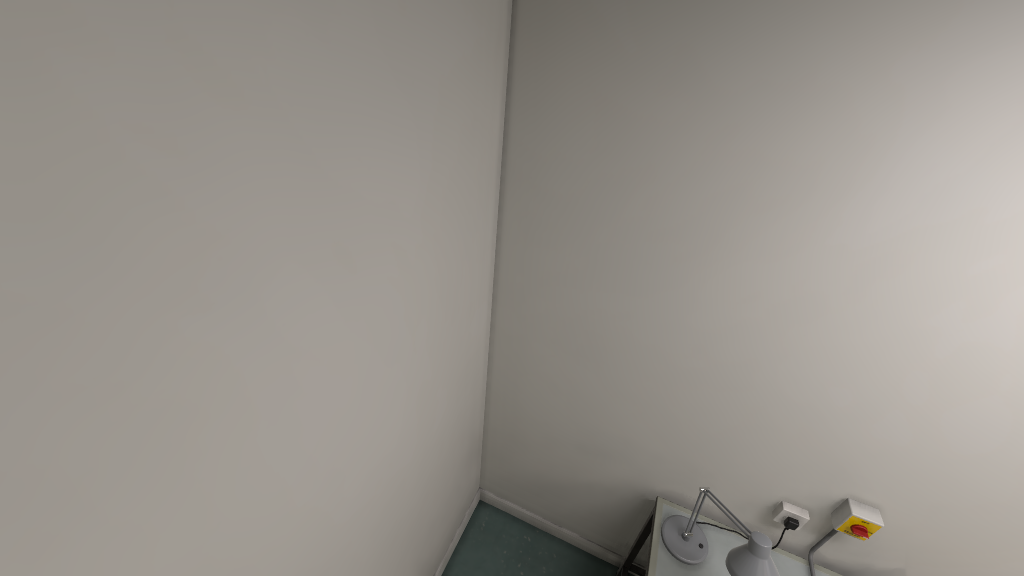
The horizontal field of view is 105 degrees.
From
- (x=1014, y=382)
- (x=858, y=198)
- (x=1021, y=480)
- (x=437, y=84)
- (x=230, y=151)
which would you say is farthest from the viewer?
(x=1021, y=480)

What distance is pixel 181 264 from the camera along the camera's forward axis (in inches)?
17.87

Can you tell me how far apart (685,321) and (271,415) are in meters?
1.102

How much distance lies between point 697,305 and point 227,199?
1156 mm

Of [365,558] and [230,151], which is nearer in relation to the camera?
[230,151]

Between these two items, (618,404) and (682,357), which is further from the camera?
(618,404)

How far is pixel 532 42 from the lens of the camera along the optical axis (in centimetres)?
101.1

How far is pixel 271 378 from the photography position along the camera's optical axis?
2.051 feet

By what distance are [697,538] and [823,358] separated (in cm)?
85.1

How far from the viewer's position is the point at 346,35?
1.864 ft

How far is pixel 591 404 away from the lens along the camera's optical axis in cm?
157.8

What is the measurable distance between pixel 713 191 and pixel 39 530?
1267 mm

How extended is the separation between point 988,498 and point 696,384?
0.814 meters

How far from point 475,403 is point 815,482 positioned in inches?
48.99

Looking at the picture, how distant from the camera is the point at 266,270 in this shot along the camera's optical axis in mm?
560

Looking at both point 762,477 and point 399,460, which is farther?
point 762,477

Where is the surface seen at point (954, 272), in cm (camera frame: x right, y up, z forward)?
(100.4, 3.5, 90.4)

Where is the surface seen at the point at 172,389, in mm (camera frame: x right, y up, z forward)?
(-414, -124, 486)

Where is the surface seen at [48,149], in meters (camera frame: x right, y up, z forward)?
(-0.386, 0.115, 0.332)

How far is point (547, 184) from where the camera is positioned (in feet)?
3.895

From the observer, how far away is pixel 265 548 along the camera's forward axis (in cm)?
72.9

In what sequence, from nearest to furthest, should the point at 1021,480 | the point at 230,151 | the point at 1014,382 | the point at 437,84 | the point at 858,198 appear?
1. the point at 230,151
2. the point at 437,84
3. the point at 858,198
4. the point at 1014,382
5. the point at 1021,480

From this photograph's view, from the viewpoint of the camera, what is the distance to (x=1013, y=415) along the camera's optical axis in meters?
1.003
